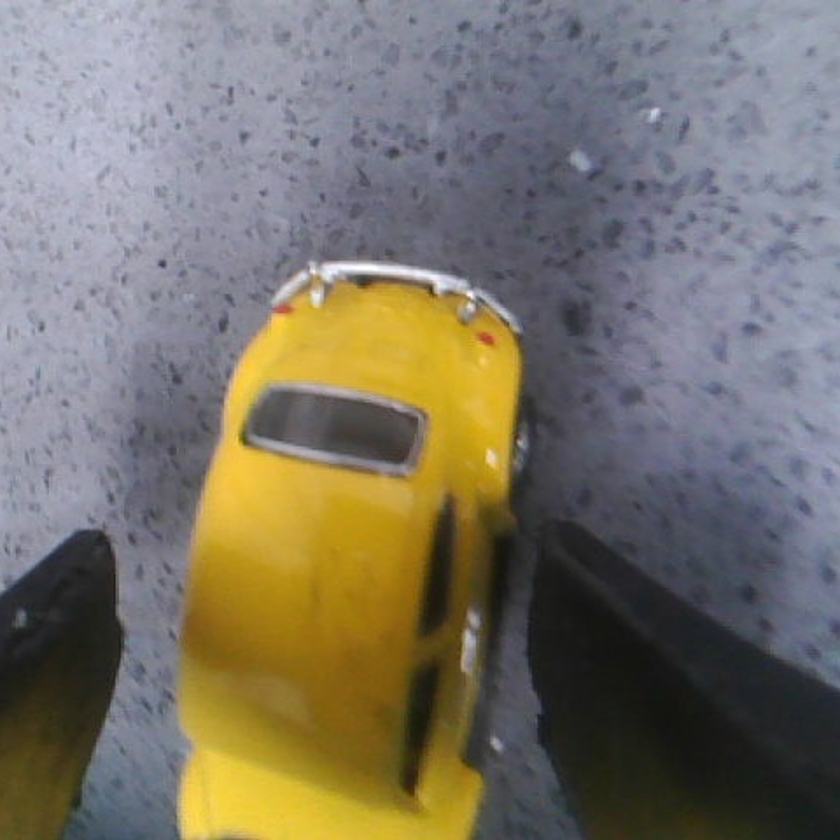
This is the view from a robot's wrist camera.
**Distance and direction, both horizontal and vertical, from the gripper's aim to the yellow beetle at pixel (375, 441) in centimetres?**
right 0.8, up 2.5

